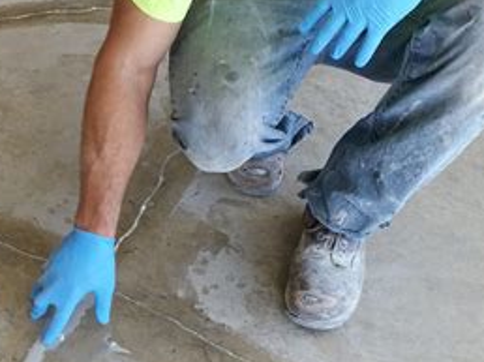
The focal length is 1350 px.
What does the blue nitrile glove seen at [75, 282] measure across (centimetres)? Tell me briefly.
roughly 12 cm
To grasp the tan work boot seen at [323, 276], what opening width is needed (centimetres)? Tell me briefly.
About 12 cm.
